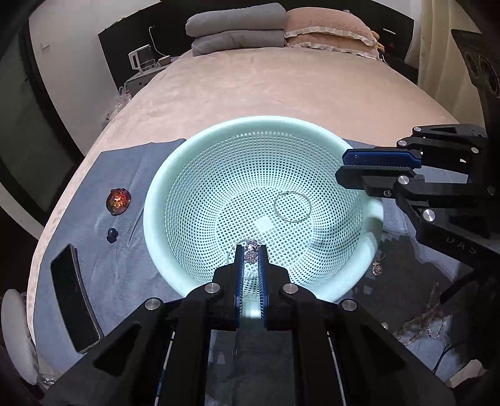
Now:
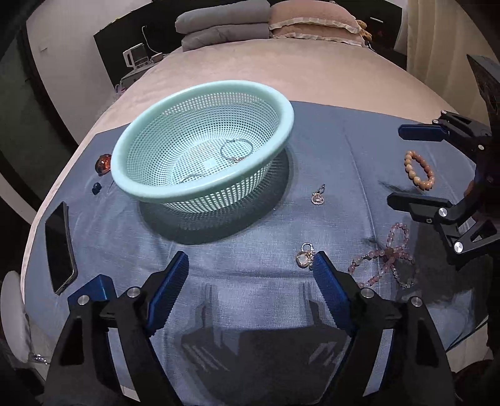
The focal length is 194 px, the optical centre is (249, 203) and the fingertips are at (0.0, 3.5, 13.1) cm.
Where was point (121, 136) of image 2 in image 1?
[153, 184]
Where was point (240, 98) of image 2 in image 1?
[291, 141]
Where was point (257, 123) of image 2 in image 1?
[311, 171]
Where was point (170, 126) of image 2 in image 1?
[208, 168]
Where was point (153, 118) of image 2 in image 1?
[189, 160]
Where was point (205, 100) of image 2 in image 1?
[249, 139]
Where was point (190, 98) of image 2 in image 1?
[231, 136]
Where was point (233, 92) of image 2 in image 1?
[283, 132]
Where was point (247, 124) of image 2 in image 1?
[299, 171]
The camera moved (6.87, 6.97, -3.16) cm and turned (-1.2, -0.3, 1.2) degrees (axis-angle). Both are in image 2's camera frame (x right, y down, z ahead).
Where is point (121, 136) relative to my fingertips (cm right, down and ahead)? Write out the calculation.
In image 1: (153, 184)
Lens distortion: too large to triangulate
Depth ≈ 19.1 cm
Right of the camera ≈ -15.8 cm
Down from the camera ≈ -8.3 cm
From the fingertips = (right, down, depth) - fingertips = (-15.8, -8.3, 19.1) - (0.0, 3.5, 13.1) = (-15.8, -11.8, 6.0) cm
Between the fingers? no
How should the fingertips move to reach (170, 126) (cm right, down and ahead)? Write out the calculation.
In image 1: (208, 168)
Lens distortion: too large to triangulate
Depth ≈ 25.2 cm
Right of the camera ≈ -11.7 cm
Down from the camera ≈ -11.4 cm
From the fingertips = (right, down, depth) - fingertips = (-11.7, -11.4, 25.2) - (0.0, 3.5, 13.1) = (-11.7, -14.9, 12.1) cm
Between the fingers? no
